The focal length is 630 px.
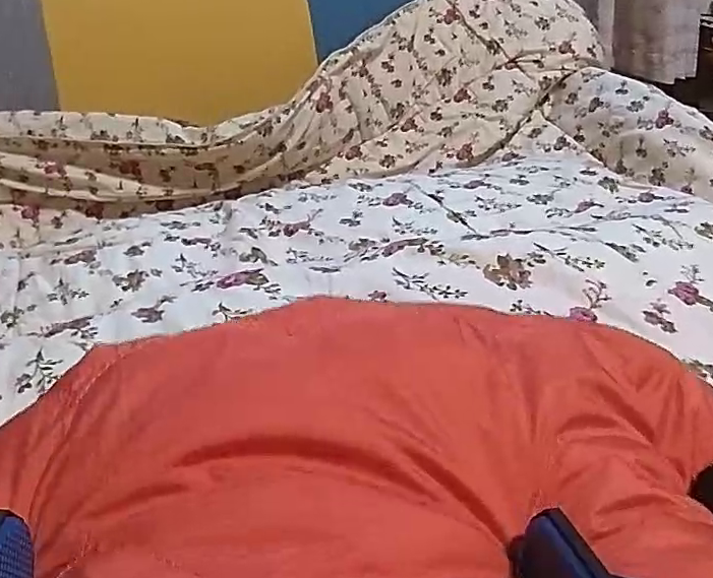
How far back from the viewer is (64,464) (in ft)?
0.345

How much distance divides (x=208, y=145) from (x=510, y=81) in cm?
47.8

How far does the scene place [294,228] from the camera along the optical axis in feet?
1.819

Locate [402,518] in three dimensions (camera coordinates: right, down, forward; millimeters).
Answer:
(8, 38, 101)

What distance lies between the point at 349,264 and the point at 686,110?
64.9 cm

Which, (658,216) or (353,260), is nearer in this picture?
(353,260)

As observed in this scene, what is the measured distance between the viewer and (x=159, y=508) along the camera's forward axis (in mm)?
98

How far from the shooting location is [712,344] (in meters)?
0.297

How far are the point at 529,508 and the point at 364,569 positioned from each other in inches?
1.66

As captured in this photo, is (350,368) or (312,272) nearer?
(350,368)

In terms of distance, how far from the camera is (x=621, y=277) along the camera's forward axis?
348mm

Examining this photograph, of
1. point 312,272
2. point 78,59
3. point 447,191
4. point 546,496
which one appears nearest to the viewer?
point 546,496

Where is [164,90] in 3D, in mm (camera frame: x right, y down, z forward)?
(-257, -279, 811)

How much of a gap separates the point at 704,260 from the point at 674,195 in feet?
0.762

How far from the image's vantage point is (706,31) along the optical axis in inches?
50.42

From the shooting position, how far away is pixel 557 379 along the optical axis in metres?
0.143

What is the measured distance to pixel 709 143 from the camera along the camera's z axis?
0.708 metres

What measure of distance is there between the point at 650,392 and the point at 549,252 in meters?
0.224

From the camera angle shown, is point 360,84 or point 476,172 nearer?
point 476,172

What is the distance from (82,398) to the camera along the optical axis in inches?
4.62

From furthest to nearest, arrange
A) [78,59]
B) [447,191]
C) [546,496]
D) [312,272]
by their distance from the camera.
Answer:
[78,59], [447,191], [312,272], [546,496]

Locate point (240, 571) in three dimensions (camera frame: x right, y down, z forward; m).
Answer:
(-0.017, 0.042, 0.086)

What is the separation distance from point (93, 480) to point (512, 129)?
0.905 meters
